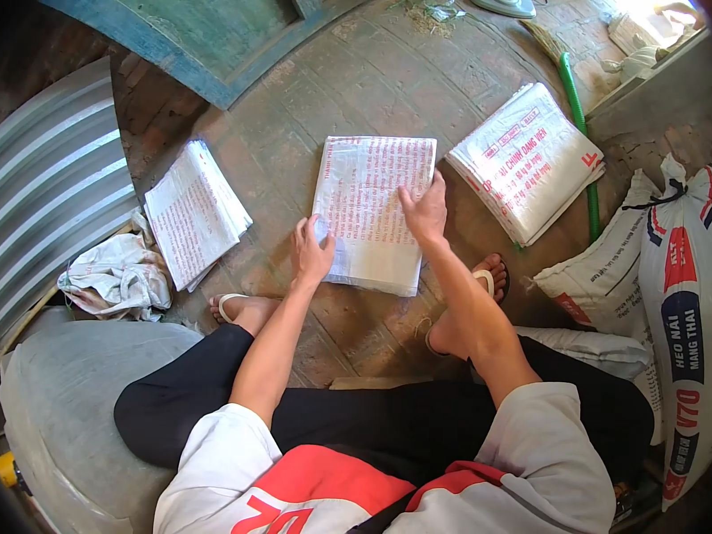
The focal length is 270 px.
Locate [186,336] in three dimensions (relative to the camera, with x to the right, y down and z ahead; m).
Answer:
(-0.451, 0.184, 0.607)

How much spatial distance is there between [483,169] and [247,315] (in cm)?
58.8

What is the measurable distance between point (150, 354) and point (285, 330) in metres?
0.315

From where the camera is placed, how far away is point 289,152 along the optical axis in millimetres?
644

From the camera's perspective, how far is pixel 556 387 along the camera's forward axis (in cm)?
21.9

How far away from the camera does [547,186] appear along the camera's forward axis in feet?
1.582

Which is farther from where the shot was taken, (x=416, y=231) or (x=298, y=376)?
(x=298, y=376)

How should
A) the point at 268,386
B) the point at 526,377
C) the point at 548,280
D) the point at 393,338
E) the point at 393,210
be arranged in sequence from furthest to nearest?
the point at 393,338 → the point at 393,210 → the point at 548,280 → the point at 268,386 → the point at 526,377

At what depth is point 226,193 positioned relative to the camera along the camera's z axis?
25.38 inches

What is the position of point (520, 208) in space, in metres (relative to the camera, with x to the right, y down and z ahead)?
(0.348, -0.123, 0.495)

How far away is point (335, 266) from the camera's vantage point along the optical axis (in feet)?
2.034

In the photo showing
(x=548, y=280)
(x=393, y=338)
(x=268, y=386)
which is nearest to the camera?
(x=268, y=386)

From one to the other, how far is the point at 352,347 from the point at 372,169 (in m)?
0.417

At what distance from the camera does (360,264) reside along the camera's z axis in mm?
603

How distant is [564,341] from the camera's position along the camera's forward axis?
37.7 centimetres

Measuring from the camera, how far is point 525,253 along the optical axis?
21.59 inches

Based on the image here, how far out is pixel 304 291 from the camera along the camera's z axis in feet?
1.654

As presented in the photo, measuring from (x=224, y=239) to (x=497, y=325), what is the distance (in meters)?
0.606

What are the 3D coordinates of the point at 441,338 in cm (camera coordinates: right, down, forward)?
(16.2, 13.6, 49.2)

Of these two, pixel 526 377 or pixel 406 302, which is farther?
pixel 406 302

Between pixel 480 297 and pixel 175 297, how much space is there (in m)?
0.842

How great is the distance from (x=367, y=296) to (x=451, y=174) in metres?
0.346

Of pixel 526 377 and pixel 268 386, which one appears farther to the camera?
pixel 268 386
